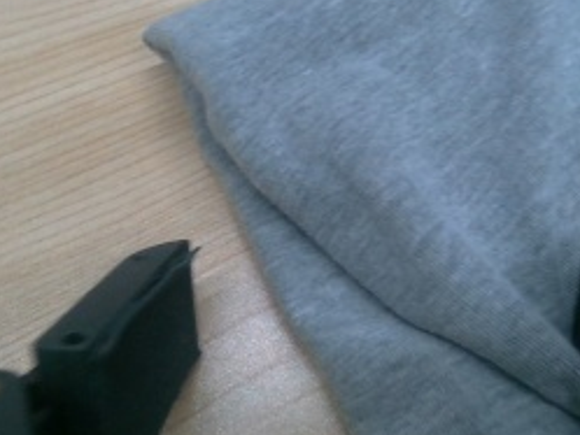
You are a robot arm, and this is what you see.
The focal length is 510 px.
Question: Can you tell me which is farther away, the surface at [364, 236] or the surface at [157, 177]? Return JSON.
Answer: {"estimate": "surface at [157, 177]"}

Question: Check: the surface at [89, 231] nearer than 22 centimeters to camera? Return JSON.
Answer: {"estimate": true}

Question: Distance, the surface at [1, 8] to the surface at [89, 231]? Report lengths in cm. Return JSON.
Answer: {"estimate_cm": 7.3}

